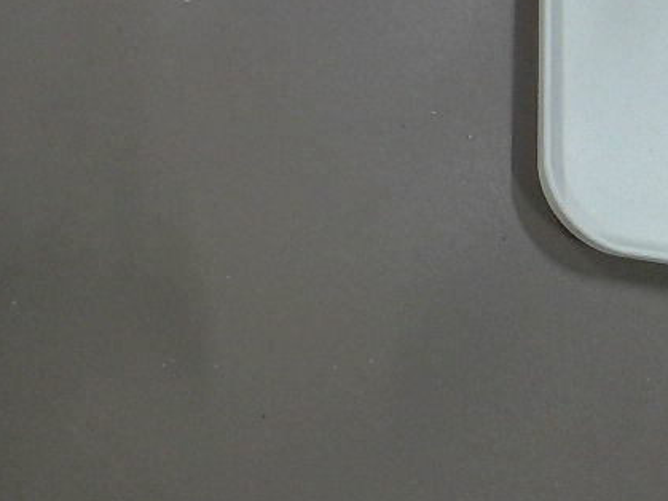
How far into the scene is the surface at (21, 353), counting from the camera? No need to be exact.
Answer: approximately 24 cm
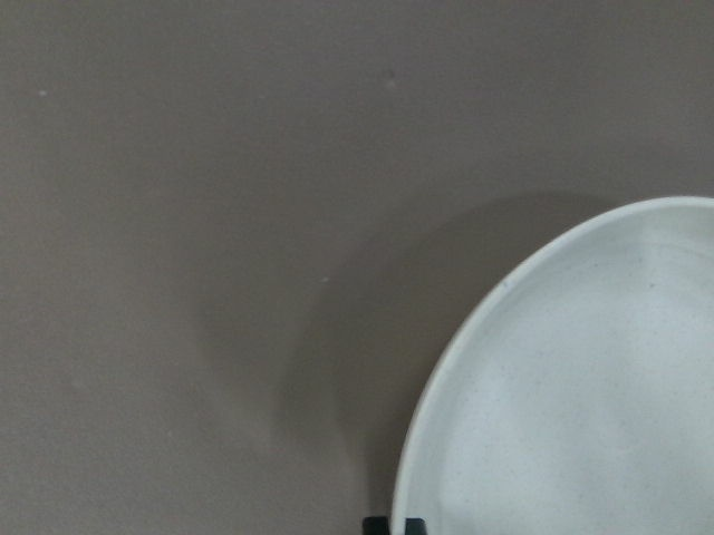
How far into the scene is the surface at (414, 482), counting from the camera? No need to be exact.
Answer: approximately 16 cm
